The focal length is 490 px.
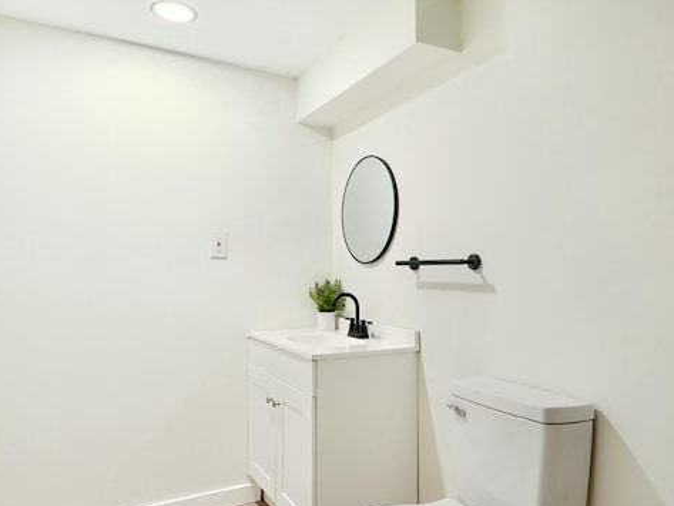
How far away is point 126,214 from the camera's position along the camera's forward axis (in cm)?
229

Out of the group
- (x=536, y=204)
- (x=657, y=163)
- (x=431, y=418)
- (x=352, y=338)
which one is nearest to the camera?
(x=657, y=163)

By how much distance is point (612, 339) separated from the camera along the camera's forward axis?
1.27 meters

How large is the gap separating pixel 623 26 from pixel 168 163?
1905 millimetres

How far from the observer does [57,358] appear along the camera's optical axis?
7.01ft

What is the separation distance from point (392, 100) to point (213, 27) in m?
0.83

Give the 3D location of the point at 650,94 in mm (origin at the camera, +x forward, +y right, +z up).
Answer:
(1205, 780, 393)

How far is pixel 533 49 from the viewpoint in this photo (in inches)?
60.8

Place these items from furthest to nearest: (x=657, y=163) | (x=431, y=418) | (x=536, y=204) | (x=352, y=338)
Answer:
1. (x=352, y=338)
2. (x=431, y=418)
3. (x=536, y=204)
4. (x=657, y=163)

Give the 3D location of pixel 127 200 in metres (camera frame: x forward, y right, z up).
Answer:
(2.29, -0.95, 0.24)

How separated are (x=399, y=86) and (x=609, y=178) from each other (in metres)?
1.10

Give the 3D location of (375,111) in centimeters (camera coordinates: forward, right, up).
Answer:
(236, 19, 67)

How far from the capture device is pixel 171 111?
7.87ft

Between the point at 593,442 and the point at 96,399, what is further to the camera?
the point at 96,399

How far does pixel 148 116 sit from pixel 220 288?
2.86ft

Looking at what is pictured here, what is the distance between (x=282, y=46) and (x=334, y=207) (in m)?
0.85

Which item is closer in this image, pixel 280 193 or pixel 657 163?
pixel 657 163

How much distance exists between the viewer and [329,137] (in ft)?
9.11

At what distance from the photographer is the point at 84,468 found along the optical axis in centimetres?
216

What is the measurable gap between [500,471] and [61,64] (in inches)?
91.6

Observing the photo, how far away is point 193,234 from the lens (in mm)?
2415

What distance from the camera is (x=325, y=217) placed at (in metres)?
2.74

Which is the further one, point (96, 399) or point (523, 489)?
point (96, 399)
